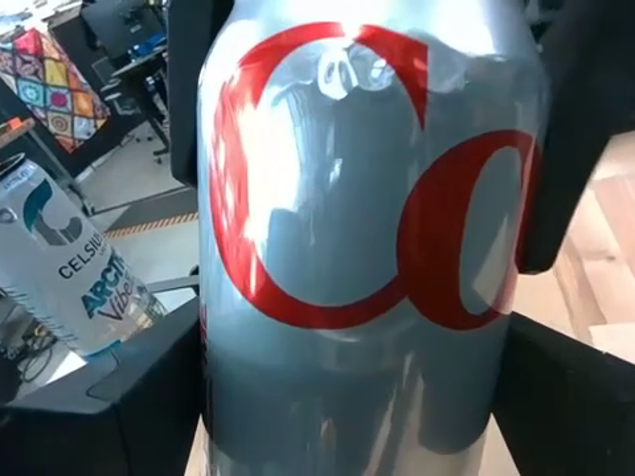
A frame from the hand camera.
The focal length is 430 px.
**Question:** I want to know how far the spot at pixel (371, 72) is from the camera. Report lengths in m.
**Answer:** 0.058

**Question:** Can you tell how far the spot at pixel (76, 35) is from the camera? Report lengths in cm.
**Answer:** 477.4

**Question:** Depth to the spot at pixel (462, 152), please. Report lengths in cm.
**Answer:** 6.1

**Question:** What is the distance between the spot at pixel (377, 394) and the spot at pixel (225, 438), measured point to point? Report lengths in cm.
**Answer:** 3.2

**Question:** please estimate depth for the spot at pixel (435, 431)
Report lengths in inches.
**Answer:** 2.9

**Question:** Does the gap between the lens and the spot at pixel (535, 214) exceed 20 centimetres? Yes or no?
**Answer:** no

